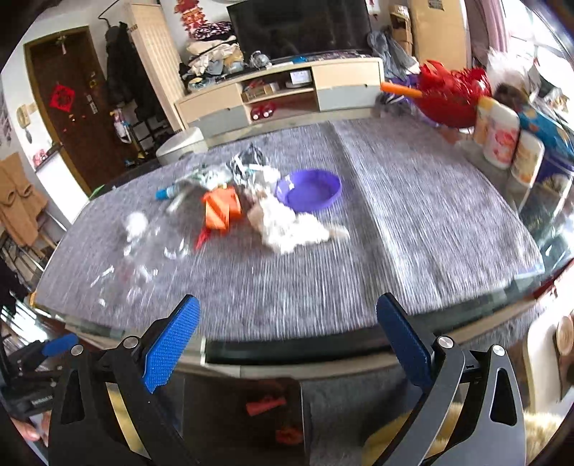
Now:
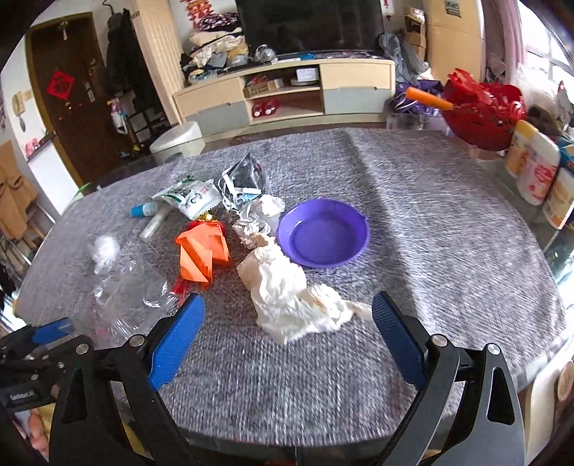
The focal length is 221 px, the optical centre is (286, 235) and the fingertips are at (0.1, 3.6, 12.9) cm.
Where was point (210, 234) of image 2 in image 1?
[227, 195]
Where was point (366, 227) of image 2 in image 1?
[339, 183]
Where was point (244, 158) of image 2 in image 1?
[248, 148]
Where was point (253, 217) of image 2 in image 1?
[257, 184]
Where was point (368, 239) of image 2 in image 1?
[342, 190]
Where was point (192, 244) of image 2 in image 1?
[215, 200]
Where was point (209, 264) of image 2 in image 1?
[227, 214]
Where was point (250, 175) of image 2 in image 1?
[254, 159]
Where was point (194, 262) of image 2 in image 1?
[216, 213]
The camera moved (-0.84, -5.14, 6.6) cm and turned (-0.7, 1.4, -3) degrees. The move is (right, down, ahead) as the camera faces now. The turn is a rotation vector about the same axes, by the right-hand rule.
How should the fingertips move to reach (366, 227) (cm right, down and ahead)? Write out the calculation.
In image 1: (339, 183)
Lens distortion: small
Without the rotation = (339, 183) rotated by (0.7, -1.4, 3) degrees = (336, 183)
Disparity in y = 183 - 227 = -44 px
Pixels from centre = 183 - 235 = -52 px
Depth = (focal length · move down - pixels from centre · move ahead) / disparity = (221 · (-5.14) - (-52) · 6.6) / (-44) = (-1135.94 - (-343.2)) / (-44) = -792.74 / (-44) = 18.0 cm
Right of the camera ≈ 6.9 cm
Down from the camera ≈ -0.7 cm
From the fingertips = (right, down, depth) - fingertips = (6.9, -0.7, 18.0) - (0.1, 3.6, 12.9) = (6.8, -4.3, 5.1) cm
Between the fingers? no
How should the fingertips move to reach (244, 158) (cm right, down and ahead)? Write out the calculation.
In image 1: (248, 148)
Lens distortion: too large to triangulate
Estimated depth ≈ 25.3 cm
Right of the camera ≈ -5.1 cm
Down from the camera ≈ -9.4 cm
From the fingertips = (right, down, depth) - fingertips = (-5.1, -9.4, 25.3) - (0.1, 3.6, 12.9) = (-5.2, -13.0, 12.4) cm
Between the fingers? no
